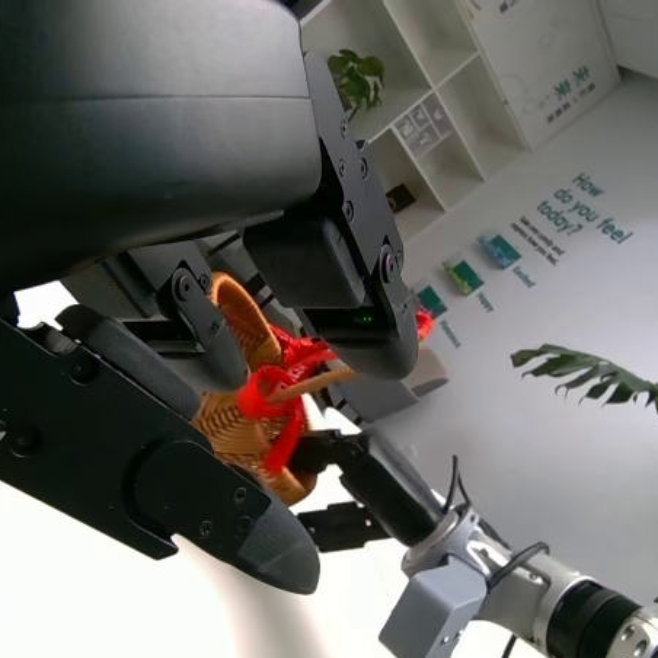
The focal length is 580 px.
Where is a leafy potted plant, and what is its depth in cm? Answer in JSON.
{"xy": [357, 76], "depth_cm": 352.8}
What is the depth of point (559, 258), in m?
3.264
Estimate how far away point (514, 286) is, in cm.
335.7
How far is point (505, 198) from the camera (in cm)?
372.7
